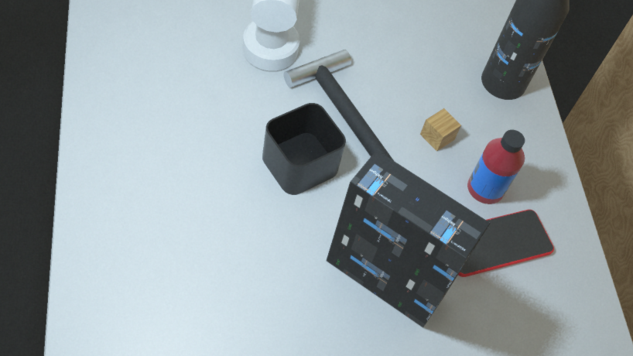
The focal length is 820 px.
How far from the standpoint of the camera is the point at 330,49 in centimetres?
134.6

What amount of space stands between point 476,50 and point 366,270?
0.49 metres

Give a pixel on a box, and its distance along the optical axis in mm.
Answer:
[402,237], 979 mm

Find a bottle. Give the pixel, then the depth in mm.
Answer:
[497, 168], 1148 mm

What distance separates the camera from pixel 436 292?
1.02 meters

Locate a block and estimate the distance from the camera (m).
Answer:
(440,129), 1.238 m

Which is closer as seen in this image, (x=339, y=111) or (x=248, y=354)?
(x=248, y=354)

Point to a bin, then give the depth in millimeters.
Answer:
[302,146], 1233 millimeters

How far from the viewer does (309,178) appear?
1.17m

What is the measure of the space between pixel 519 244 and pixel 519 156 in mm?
133

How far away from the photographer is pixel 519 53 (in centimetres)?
124.5

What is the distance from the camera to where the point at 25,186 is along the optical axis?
1.95m

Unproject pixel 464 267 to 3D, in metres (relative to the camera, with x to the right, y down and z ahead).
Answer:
(0.208, 0.126, 1.153)

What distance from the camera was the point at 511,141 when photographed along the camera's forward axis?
1.13 m

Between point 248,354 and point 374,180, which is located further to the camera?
point 248,354

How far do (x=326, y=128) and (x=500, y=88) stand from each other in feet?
1.02

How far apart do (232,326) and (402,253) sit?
247 millimetres

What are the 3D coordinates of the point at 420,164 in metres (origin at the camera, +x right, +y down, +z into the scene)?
(0.158, -0.021, 1.247)

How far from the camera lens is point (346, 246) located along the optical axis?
107.6cm

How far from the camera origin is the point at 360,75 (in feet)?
4.35

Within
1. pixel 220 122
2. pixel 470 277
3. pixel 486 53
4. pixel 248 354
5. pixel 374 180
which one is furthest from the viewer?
pixel 486 53
